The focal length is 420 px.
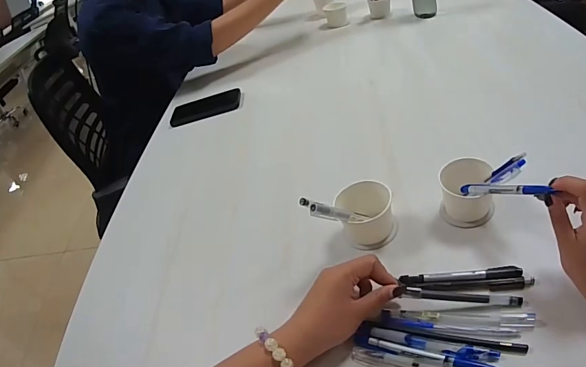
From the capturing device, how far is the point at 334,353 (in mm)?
396

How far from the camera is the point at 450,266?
431mm

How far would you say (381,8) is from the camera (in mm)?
1062

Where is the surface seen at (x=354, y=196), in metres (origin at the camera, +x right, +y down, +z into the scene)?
(0.073, 0.015, 0.508)

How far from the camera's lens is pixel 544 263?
39.5 cm

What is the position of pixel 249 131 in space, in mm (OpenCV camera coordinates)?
(-79, -93, 762)

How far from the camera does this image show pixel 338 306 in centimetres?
37.8

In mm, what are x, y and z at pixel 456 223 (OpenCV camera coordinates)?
(194, 51, 478)

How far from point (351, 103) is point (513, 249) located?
16.21 inches

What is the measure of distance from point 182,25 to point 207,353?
0.739 metres

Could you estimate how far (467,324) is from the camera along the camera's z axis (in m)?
0.370

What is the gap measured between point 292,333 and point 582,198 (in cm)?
28.3

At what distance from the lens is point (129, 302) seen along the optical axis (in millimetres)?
493

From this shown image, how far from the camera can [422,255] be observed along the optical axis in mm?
457

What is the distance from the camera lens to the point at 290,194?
596mm
